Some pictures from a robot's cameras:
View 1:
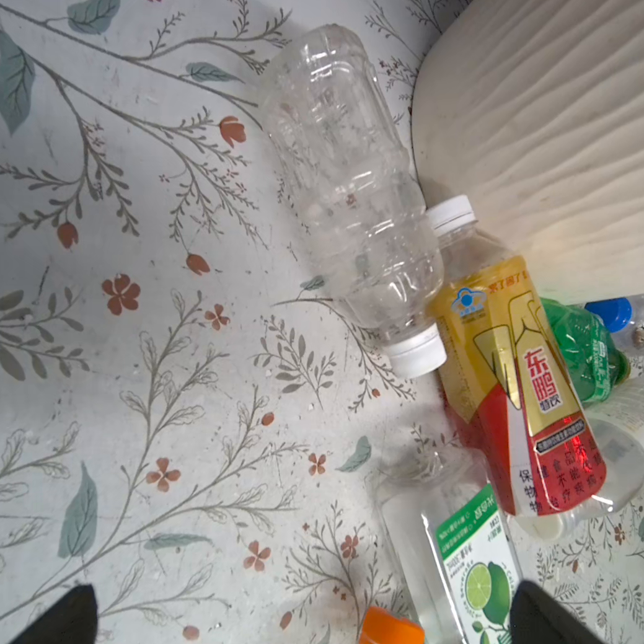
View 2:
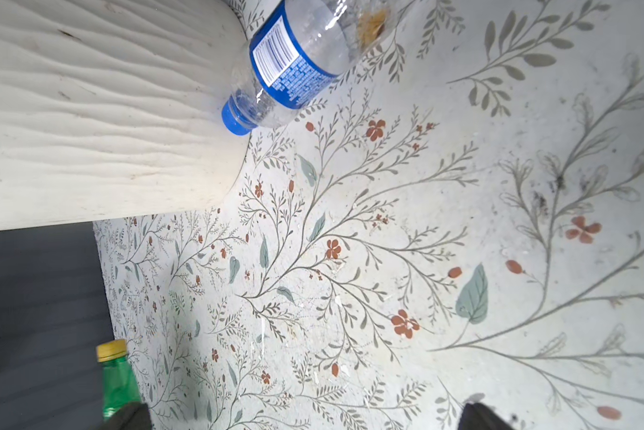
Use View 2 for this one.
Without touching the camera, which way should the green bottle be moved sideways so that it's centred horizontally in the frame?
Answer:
right
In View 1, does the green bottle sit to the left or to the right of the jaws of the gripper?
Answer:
right
